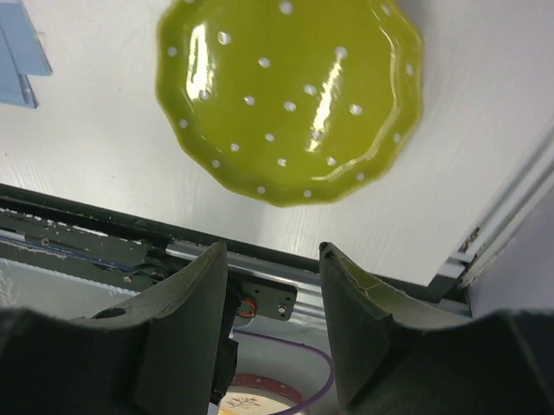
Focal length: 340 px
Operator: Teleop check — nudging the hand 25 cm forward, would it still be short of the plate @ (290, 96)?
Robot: no
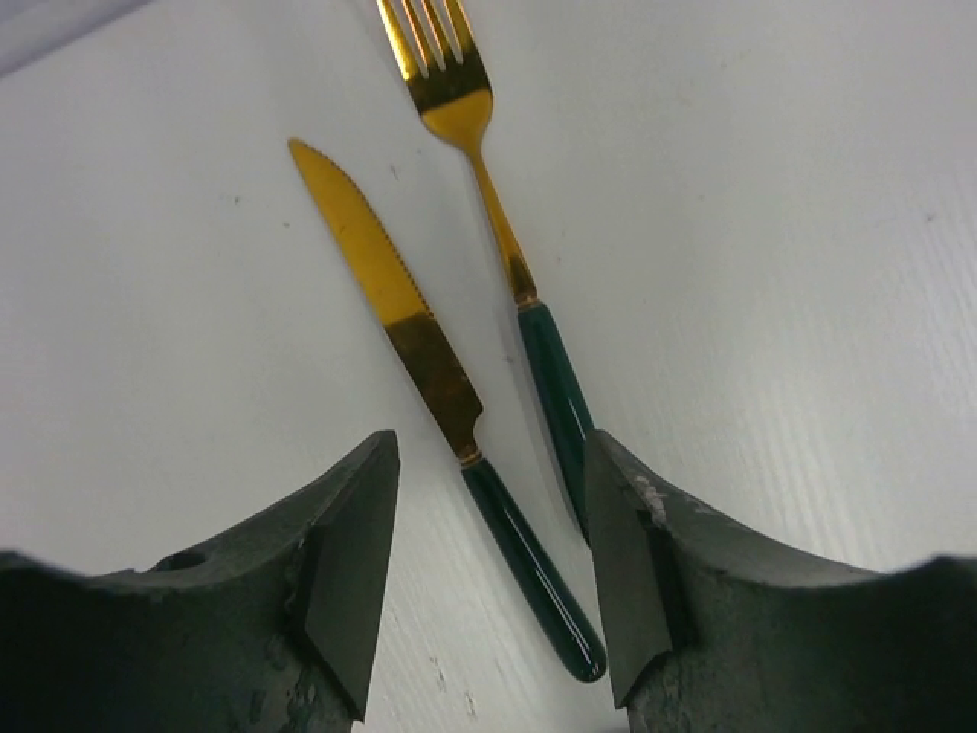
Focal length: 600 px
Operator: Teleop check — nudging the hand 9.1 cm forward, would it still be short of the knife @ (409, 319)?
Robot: no
